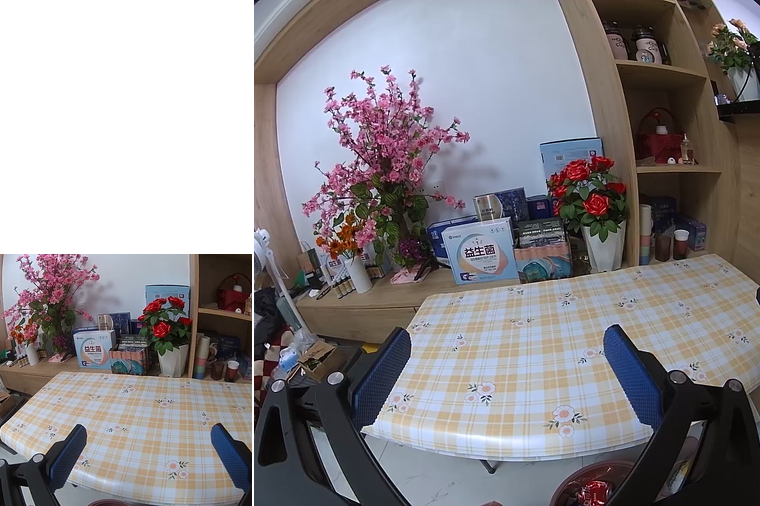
[request] Is the point at (238,378) farther from the camera than the checked tablecloth at (149,413), or is it the other way around?
[reply] the point at (238,378)
[request] Given the point at (83,354) and the point at (138,352), return the one farther from the camera.
[reply] the point at (83,354)
[request] Taking 1000 millimetres as the threshold, is the point at (56,438) beyond it from the camera?
[reply] nope
[request] Has the point at (151,417) got more than 1000 millimetres of space between it and the camera?
[reply] nope
[request] hey which is further back, the point at (132,438) or the point at (125,341)
[reply] the point at (125,341)
